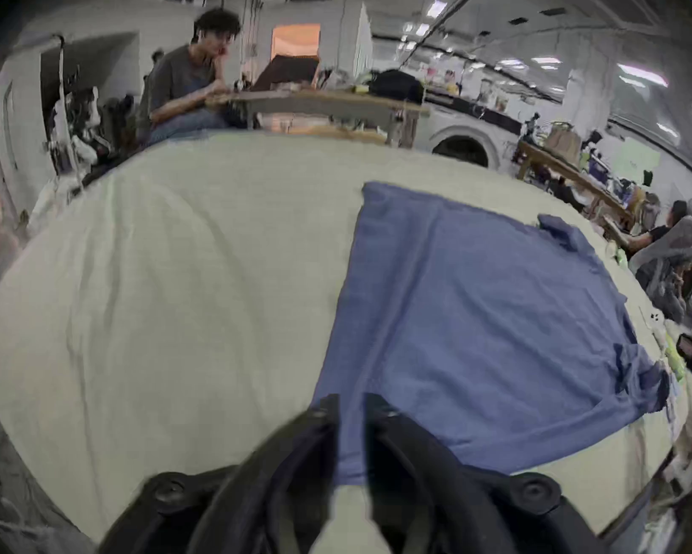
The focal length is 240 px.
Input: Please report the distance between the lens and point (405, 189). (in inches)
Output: Approx. 12.4 in
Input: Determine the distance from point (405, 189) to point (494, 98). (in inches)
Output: Approx. 45.1 in
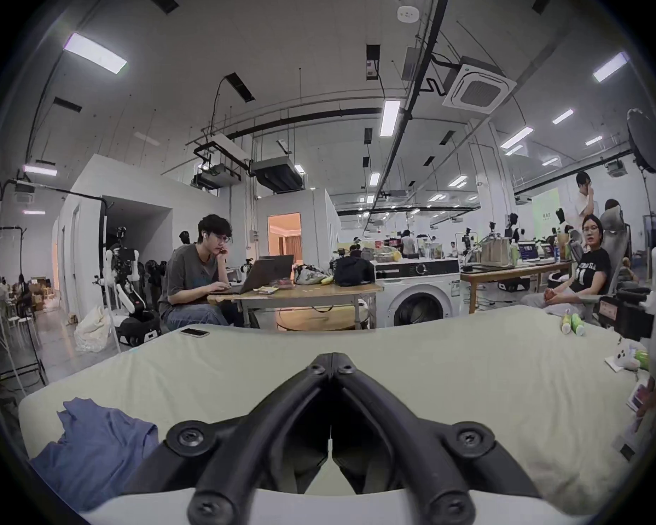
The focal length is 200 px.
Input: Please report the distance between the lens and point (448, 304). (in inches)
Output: Approx. 46.3 in
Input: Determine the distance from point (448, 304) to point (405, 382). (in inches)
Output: Approx. 38.5 in
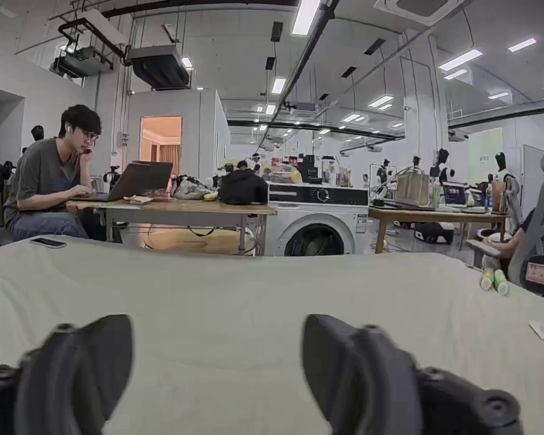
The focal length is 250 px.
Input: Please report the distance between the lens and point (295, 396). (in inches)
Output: Approx. 12.3 in
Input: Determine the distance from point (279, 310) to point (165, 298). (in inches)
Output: Approx. 10.9 in
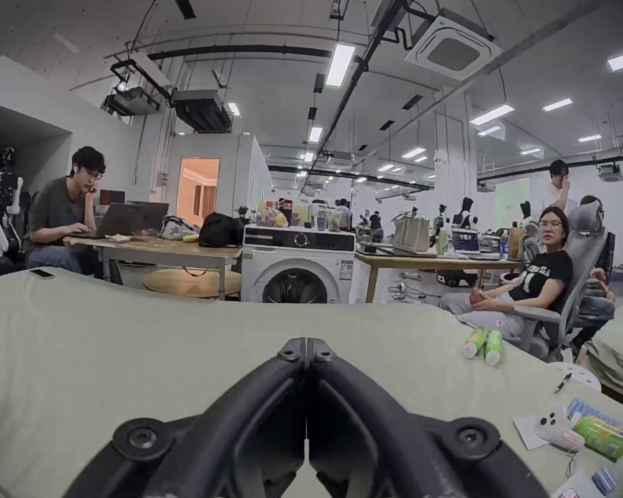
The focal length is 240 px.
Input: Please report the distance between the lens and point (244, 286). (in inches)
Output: Approx. 47.8 in
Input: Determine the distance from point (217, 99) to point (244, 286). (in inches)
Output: Approx. 194.4 in
